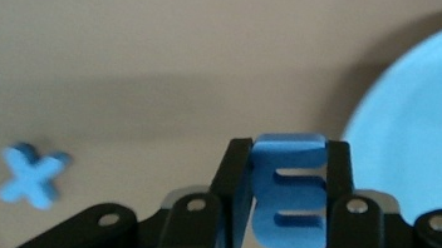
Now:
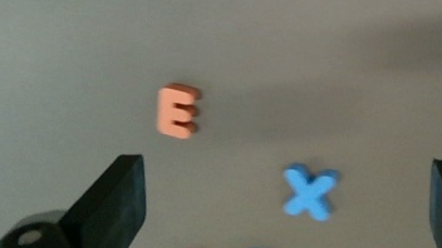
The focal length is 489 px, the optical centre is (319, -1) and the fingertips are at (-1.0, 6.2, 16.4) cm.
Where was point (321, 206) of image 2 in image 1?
[43, 193]
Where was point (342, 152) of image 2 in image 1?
[76, 136]
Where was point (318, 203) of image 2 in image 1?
[40, 188]
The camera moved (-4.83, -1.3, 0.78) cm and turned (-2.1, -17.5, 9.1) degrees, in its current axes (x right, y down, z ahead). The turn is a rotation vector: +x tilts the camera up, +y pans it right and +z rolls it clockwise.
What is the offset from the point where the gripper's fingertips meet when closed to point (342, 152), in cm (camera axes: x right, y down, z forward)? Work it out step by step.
Match in image 1: (76, 136)
Lens distortion: small
Corrected for the turn = (76, 136) rotated by (2.1, 17.5, -9.1) degrees = (263, 128)
Parallax in x = 263 - 342 = -79 px
Pixels from centre = 263 - 319 = -56 px
Depth = (focal length · move right - pixels from centre · move ahead) / parallax = (489 · (-4.83) - (-56) · 0.78) / (-79) = (-2361.87 - (-43.68)) / (-79) = -2318.19 / (-79) = 29.3 cm
Right of the camera = (x - centre x) · depth / focal length = (342 - 319) · 29.3 / 489 = 1.4 cm
Down from the camera = (y - centre y) · depth / focal length = (152 - (-1)) · 29.3 / 489 = 9.2 cm
From the fingertips = (right, down, depth) - fingertips = (1.4, 9.2, 29.3) - (-1.0, 6.2, 16.4) = (2.4, 3.0, 12.9) cm
Between the fingers? no
